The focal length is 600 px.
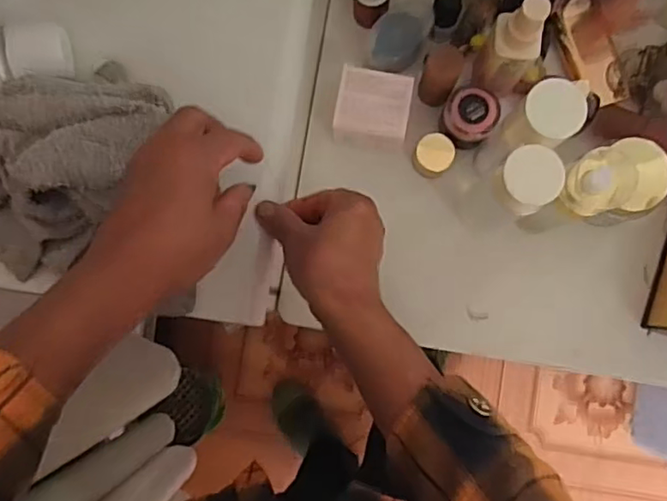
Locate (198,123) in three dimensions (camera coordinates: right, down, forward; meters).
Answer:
(-0.084, -0.079, 0.375)

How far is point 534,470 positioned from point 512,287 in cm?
24.5

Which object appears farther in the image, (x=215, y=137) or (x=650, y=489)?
(x=650, y=489)

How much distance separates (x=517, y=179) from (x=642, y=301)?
0.241 metres

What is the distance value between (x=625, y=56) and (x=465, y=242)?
0.726 feet

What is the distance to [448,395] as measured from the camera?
346 millimetres

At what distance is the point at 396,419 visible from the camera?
35.2 cm

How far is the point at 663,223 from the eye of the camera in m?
0.543

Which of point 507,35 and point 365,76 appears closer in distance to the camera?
point 507,35

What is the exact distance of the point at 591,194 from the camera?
419 millimetres

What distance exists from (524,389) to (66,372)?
1.114 metres

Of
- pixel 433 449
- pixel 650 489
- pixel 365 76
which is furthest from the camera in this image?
pixel 650 489

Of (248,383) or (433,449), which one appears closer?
(433,449)

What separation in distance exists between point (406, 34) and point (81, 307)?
14.65 inches

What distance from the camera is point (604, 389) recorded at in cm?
124.6

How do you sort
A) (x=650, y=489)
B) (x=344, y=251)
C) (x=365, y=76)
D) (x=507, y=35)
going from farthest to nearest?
(x=650, y=489)
(x=365, y=76)
(x=507, y=35)
(x=344, y=251)

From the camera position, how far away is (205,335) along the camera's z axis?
4.242 feet

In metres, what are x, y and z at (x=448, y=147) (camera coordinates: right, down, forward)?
(0.101, -0.091, 0.524)

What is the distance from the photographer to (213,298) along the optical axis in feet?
1.495

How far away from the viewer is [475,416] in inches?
13.42

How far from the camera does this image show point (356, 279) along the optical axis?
1.240ft

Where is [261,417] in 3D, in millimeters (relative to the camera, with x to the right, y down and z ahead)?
(-149, 345, 1249)
